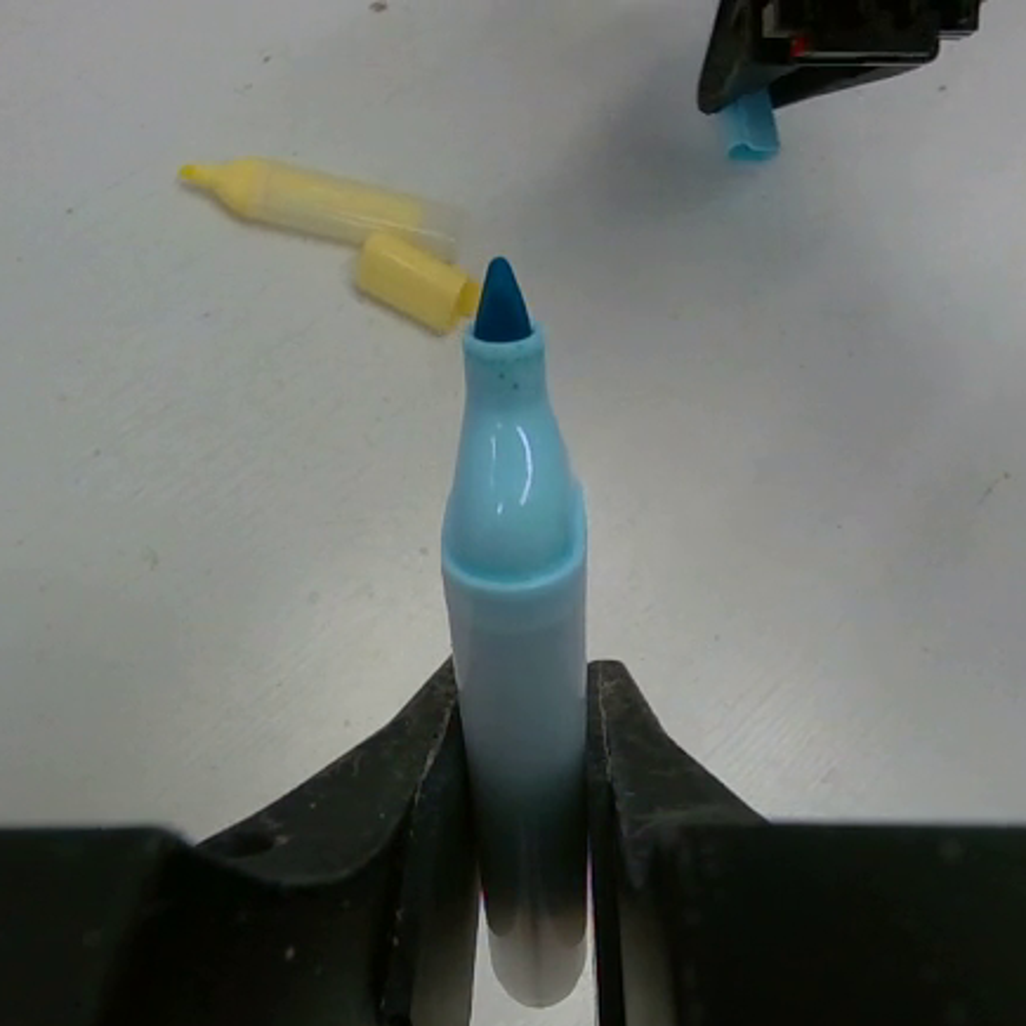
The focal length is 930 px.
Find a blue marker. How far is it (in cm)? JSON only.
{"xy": [515, 517], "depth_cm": 8.6}
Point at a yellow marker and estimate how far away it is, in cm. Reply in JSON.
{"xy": [265, 189], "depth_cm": 33.8}
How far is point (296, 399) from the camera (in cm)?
33.0
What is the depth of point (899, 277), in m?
0.407
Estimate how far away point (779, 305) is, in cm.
38.8
